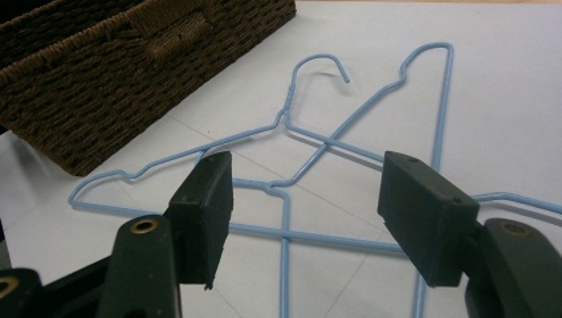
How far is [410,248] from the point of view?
0.087 m

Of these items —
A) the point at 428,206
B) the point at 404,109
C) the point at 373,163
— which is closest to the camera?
the point at 428,206

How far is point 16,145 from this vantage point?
40.2 centimetres

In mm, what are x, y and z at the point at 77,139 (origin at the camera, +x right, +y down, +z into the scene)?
(-209, -20, 295)

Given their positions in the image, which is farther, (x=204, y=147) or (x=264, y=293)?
(x=204, y=147)

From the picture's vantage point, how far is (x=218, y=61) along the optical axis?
14.75 inches

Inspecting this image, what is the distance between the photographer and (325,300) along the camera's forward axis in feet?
0.527

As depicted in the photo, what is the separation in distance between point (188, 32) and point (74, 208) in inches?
8.82

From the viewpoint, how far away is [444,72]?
257mm

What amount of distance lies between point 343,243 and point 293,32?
319mm

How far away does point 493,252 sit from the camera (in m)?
0.060

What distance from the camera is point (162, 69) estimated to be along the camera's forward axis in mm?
334

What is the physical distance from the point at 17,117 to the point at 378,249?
1.040ft

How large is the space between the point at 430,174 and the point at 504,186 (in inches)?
5.04

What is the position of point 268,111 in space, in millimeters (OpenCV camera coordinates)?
(-12, -49, 295)

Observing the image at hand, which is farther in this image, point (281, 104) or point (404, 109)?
point (281, 104)

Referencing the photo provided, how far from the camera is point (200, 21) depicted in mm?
338
